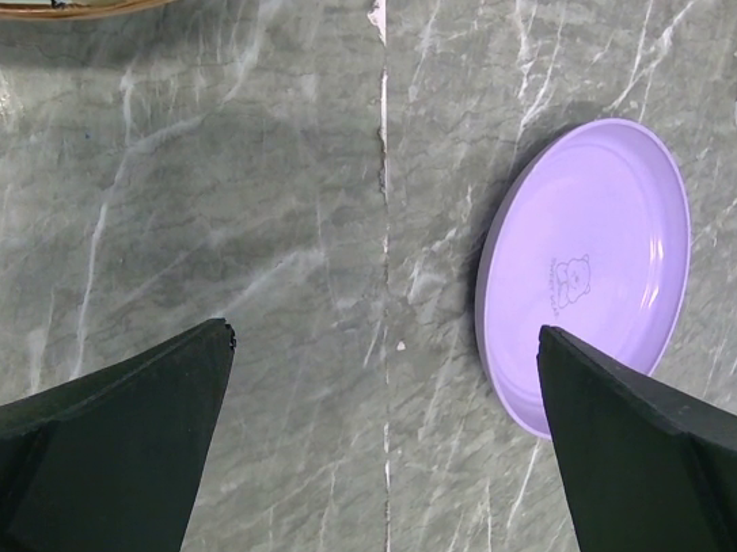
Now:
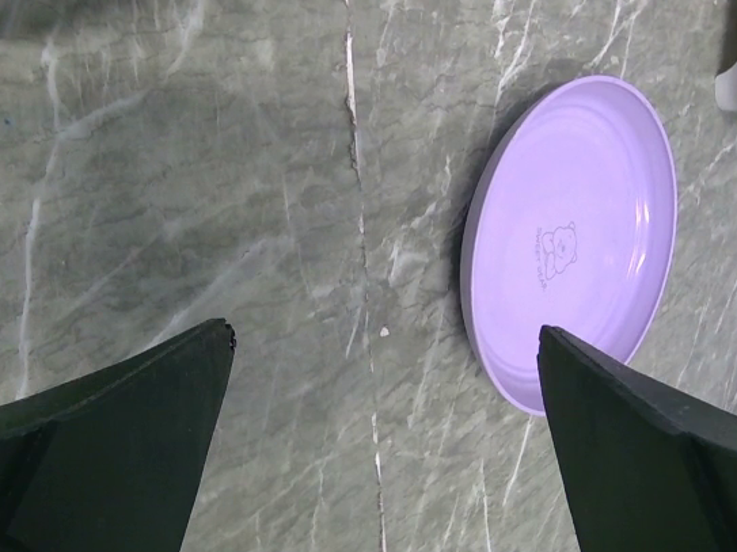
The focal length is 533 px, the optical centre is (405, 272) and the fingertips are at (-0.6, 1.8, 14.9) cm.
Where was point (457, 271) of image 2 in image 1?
[473, 294]
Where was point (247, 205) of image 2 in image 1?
[284, 220]
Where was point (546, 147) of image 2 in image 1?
[563, 182]
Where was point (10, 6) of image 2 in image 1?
[100, 40]
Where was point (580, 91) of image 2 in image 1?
[598, 132]
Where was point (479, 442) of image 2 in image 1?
[486, 462]
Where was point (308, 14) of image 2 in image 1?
[350, 53]
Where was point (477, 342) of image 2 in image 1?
[488, 362]
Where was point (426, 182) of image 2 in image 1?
[448, 209]
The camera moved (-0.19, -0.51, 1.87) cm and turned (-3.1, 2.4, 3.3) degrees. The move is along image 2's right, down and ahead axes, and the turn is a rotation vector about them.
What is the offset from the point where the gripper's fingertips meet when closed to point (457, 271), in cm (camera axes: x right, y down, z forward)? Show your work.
In image 1: (473, 294)
Lens distortion: small
With the camera's turn undone = (473, 294) rotated by (3.1, -2.4, -3.3) degrees = (451, 262)
Shift in y = 262 - 271 = -9 px, too small to triangulate
Depth ≈ 28.7 cm
Right of the camera = (x - centre x) * depth / focal length = (457 - 405) * 28.7 / 533 = 2.8 cm
Down from the camera = (y - centre y) * depth / focal length = (271 - 272) * 28.7 / 533 = -0.1 cm
From the fingertips = (right, down, depth) - fingertips = (2.8, -0.1, 28.7) - (-0.6, 1.8, 14.9) = (3.4, -1.9, 13.8) cm
If I closed now, would that point be between the fingertips? no
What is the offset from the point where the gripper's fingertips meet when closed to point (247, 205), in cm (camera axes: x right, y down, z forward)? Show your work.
In image 1: (284, 220)
Lens distortion: small
With the camera's turn undone = (284, 220) rotated by (3.1, -2.4, -3.3) degrees = (256, 198)
Shift in x = 256 - 247 = 9 px, too small to triangulate
Depth ≈ 20.9 cm
Right of the camera = (x - centre x) * depth / focal length = (247 - 405) * 20.9 / 533 = -6.2 cm
Down from the camera = (y - centre y) * depth / focal length = (205 - 272) * 20.9 / 533 = -2.6 cm
From the fingertips = (right, down, depth) - fingertips = (-6.2, -2.6, 20.9) - (-0.6, 1.8, 14.9) = (-5.6, -4.4, 6.0) cm
If I closed now, would that point be between the fingertips? no
